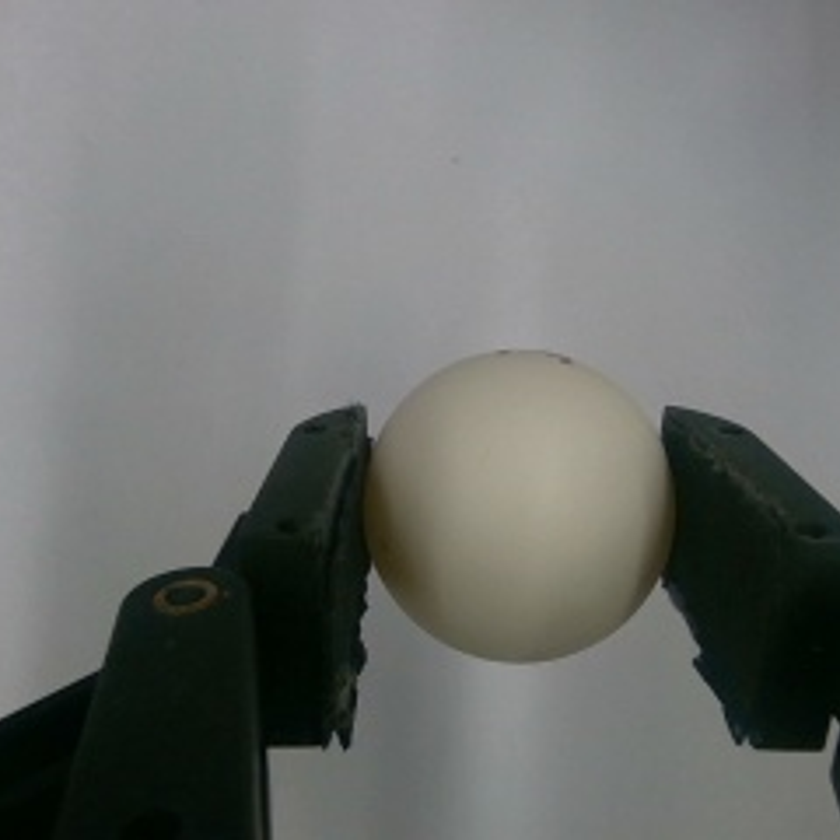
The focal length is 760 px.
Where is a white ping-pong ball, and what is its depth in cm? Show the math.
Pixel: (516, 477)
Edge pixels: (519, 351), (519, 659)
Apparent span = 659 - 351 = 308 px
Real span ≈ 3.3 cm
Depth = focal length * real span / apparent span = 760 * 3.3 / 308 = 8.1 cm
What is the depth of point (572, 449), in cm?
7.6
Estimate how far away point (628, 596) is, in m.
0.079
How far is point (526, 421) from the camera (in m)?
0.077
